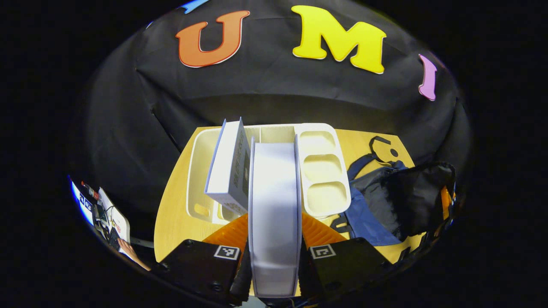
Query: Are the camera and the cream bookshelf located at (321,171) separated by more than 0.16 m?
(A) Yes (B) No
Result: (A) Yes
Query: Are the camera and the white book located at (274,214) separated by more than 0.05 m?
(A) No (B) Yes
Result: (B) Yes
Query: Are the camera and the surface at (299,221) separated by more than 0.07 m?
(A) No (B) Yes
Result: (B) Yes
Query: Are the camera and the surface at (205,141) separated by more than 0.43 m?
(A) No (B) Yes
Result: (A) No
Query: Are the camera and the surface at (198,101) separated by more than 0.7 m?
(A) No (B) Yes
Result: (A) No
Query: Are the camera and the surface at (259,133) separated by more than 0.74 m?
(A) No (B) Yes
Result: (A) No
